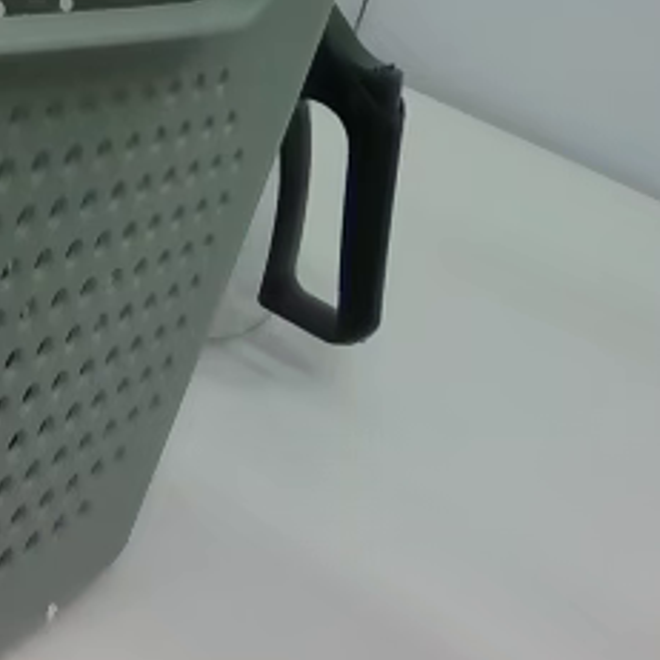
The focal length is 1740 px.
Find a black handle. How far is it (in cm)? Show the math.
Position in the image: (361, 90)
Endpoints: (316, 335), (358, 41)
Span in pixels = sqrt((358 - 316)^2 + (335 - 41)^2) = 297 px
Physical span: about 9.8 cm
Depth = focal length * physical span / span in pixels = 1740 * 9.8 / 297 = 57.4 cm
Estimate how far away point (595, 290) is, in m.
0.79
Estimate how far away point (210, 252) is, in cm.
38.3
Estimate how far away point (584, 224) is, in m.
0.89
